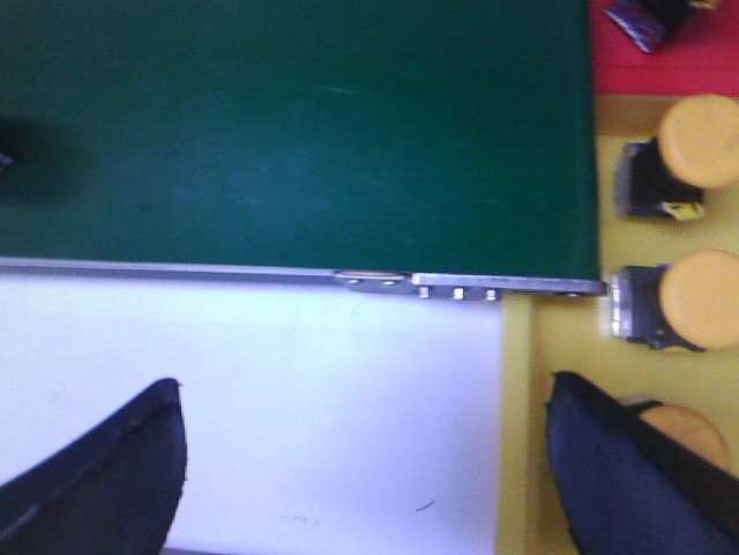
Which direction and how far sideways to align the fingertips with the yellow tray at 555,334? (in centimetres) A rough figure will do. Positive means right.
9
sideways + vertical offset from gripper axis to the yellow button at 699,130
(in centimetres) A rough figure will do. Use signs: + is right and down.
13, -4
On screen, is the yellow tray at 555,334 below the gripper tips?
no
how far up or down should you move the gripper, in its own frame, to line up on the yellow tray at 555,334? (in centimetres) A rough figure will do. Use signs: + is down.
7
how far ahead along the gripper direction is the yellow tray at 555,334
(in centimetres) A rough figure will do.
17
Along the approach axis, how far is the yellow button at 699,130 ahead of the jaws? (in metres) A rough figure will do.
0.14
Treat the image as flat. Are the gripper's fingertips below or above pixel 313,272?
below
